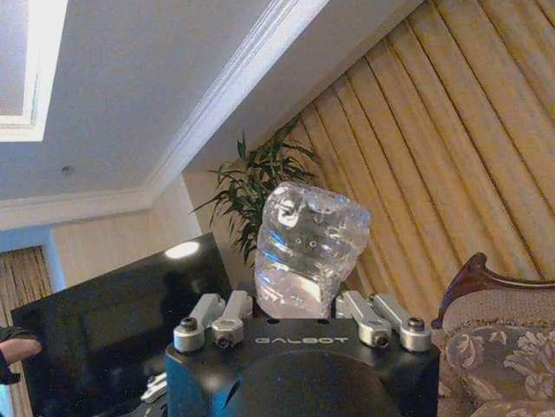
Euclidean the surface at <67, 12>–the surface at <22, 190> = 6 feet
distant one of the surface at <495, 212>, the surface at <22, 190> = the surface at <22, 190>
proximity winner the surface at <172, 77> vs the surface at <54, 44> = the surface at <54, 44>
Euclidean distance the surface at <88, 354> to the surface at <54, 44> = 6 feet
